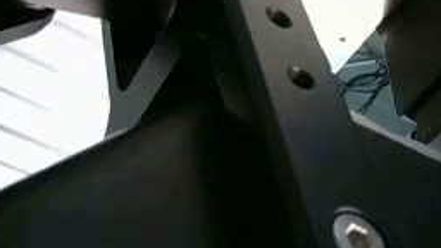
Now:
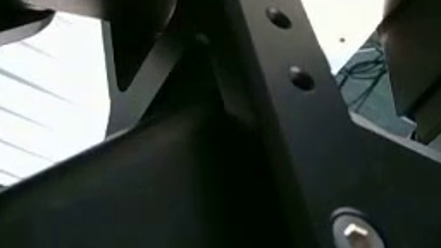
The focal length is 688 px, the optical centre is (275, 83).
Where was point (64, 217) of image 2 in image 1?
on the gripper
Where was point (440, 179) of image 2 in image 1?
on the gripper
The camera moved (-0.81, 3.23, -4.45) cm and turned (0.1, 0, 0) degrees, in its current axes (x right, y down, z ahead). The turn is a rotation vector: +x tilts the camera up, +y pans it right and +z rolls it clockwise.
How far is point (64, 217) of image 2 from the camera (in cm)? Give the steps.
Match in image 1: it moves with the camera, so can't triangulate
Depth: about 6.5 cm
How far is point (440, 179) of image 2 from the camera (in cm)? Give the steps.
Match in image 1: it moves with the camera, so can't triangulate
Depth: about 9.8 cm
